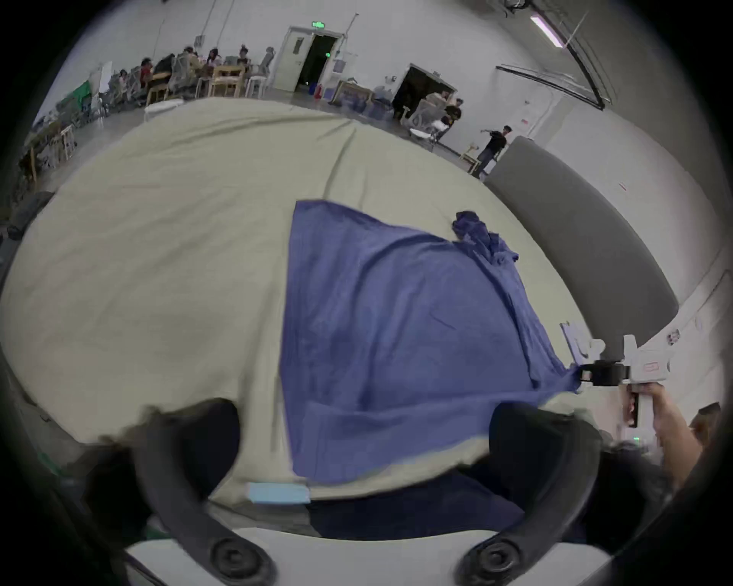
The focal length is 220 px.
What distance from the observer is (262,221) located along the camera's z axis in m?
0.279

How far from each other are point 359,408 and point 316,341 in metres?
0.080

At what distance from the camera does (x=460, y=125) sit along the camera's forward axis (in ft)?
17.668

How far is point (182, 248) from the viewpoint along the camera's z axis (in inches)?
8.03

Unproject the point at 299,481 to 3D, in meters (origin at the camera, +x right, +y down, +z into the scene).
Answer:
(-0.058, 0.162, 0.136)

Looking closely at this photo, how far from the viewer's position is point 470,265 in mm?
426

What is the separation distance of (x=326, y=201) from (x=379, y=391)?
0.987 ft

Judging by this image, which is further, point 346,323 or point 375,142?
point 375,142

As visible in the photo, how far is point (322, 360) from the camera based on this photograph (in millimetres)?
204

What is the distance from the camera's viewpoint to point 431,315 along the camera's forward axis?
0.300 m

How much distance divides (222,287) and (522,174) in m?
1.658

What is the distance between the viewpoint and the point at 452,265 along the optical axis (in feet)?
1.303

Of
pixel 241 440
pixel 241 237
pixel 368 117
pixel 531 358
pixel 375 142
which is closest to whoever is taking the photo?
pixel 241 440

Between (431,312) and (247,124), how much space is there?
74.6 centimetres

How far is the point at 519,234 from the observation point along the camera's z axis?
860 mm

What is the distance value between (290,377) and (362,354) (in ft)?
0.260

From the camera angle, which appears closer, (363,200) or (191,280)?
(191,280)

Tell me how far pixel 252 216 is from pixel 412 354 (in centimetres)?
29.1

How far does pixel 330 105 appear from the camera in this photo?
13.327ft

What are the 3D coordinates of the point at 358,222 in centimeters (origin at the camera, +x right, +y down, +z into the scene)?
(-1.4, -12.0, 35.3)

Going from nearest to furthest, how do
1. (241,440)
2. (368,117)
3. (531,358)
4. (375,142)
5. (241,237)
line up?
1. (241,440)
2. (241,237)
3. (531,358)
4. (375,142)
5. (368,117)

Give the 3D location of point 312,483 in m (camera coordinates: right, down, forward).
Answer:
(-0.048, 0.165, 0.139)
